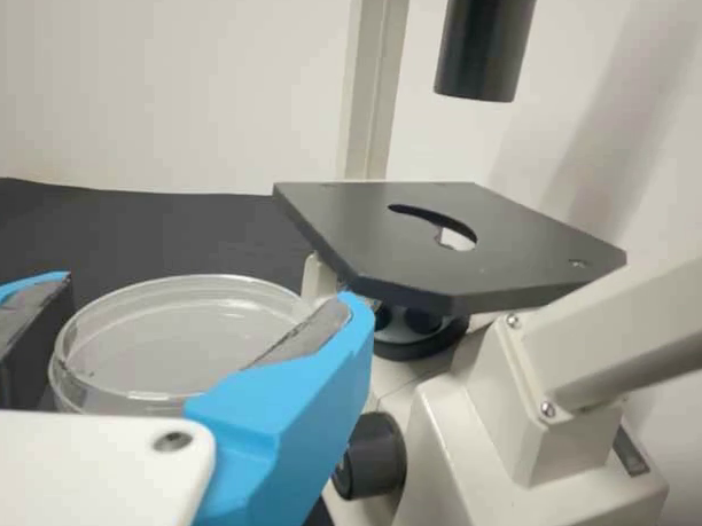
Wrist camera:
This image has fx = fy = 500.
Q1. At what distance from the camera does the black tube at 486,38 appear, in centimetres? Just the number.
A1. 28.1

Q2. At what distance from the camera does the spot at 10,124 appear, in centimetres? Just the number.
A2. 105.6

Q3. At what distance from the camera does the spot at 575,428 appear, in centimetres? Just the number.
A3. 23.6

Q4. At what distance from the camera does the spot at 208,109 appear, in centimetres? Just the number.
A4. 109.5

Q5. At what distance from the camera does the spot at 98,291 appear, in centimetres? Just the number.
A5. 66.6

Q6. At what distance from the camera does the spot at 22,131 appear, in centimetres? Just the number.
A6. 106.4

